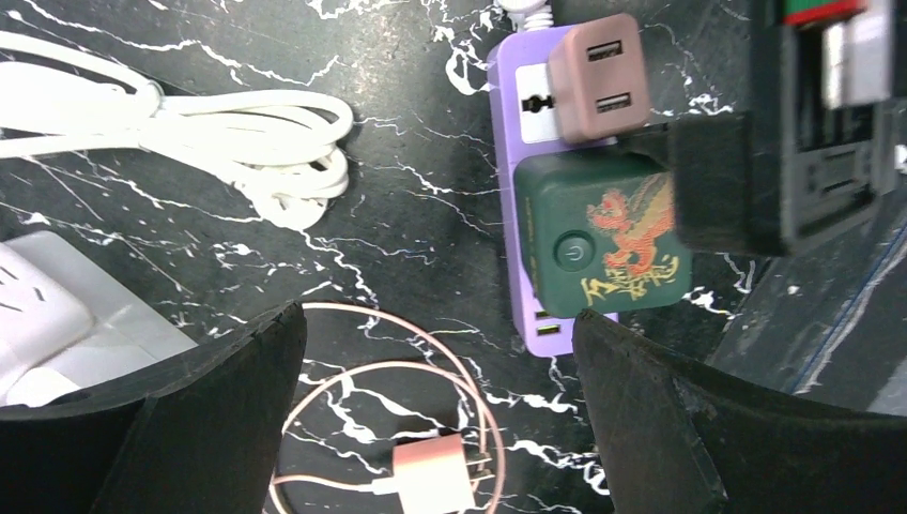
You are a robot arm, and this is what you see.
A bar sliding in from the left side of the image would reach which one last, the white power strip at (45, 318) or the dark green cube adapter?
the dark green cube adapter
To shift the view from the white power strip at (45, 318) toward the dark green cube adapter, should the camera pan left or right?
right
